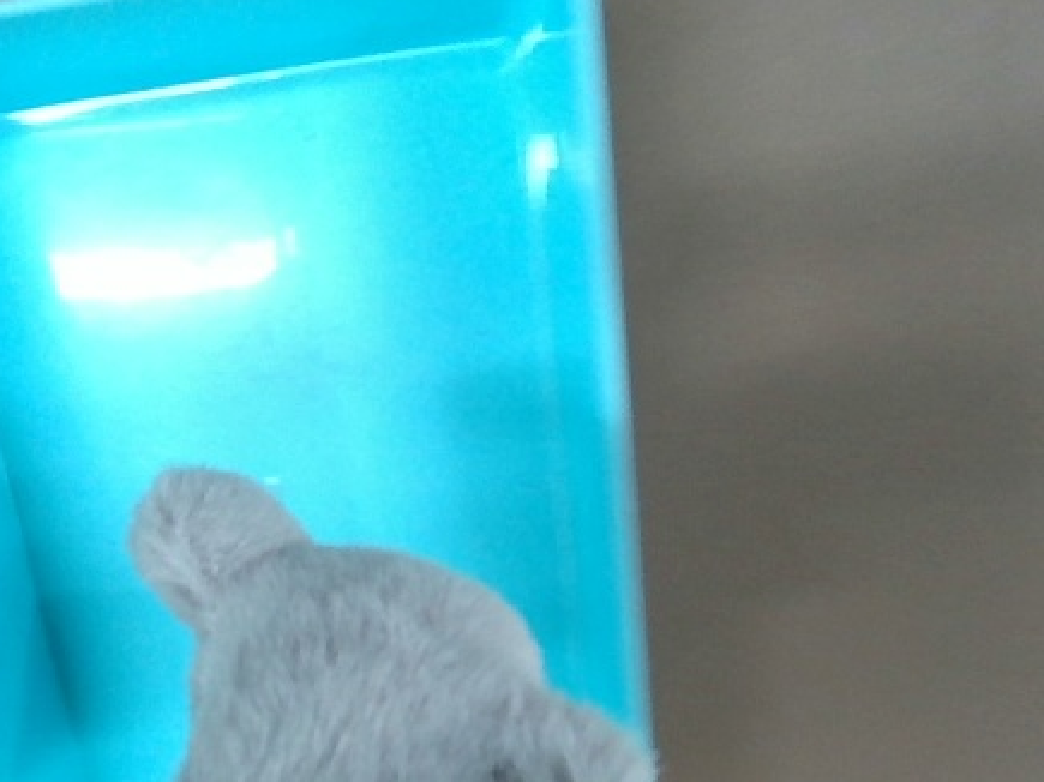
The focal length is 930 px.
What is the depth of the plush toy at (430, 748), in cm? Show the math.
Physical size ≈ 6.0 cm
Edge pixels: (184, 768), (622, 733)
Size in pixels = √((622 - 184)² + (768 - 733)²) = 439 px
Depth = focal length × physical size / size in pixels = 930 × 6.0 / 439 = 12.7 cm
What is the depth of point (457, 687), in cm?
12.8
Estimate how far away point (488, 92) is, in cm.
32.9
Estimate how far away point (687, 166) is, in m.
0.333
